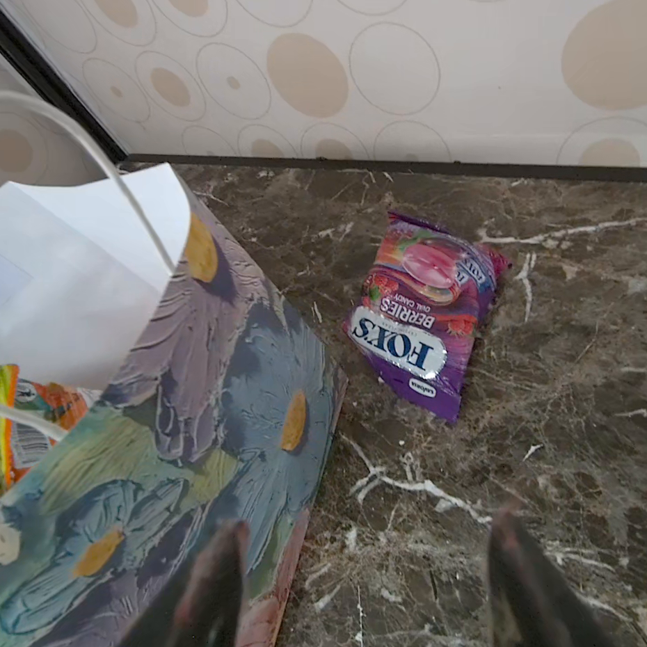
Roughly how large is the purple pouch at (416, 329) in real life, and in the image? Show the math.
Physical size ≈ 13.9 cm
Edge pixels: (392, 389), (455, 237)
Apparent size = √((455 - 392)² + (389 - 237)²) = 165 px
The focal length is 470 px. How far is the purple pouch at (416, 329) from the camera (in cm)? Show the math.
Distance from the camera = focal length · physical size / apparent size = 470 · 13.9 / 165 = 39.6 cm
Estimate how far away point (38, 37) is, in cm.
66.2
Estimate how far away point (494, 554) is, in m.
0.09
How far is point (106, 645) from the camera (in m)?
0.21
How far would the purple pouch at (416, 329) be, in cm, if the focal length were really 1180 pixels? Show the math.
Distance from the camera = focal length · physical size / apparent size = 1180 · 13.9 / 165 = 99.4 cm
